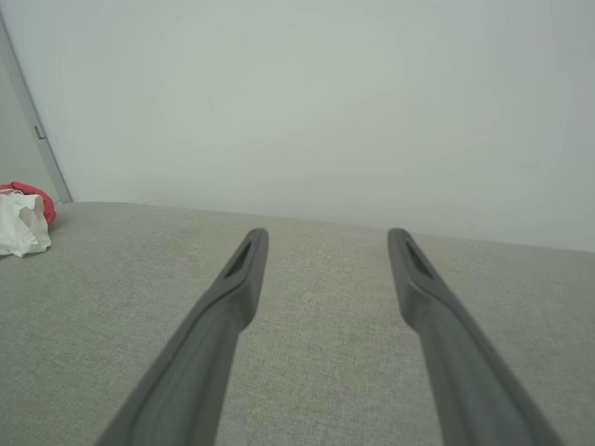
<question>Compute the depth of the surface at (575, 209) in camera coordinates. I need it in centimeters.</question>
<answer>approximately 50.1 cm</answer>
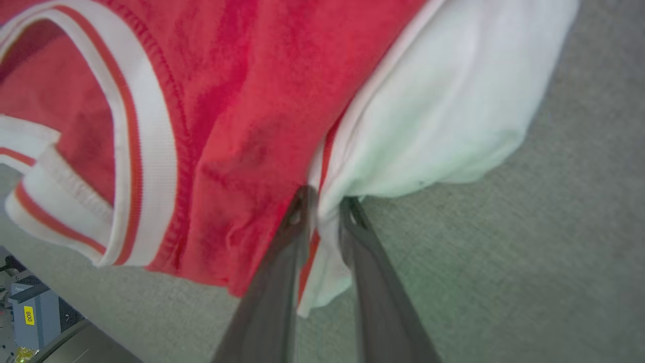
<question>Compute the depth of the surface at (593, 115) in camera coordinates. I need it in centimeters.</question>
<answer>approximately 7.5 cm</answer>
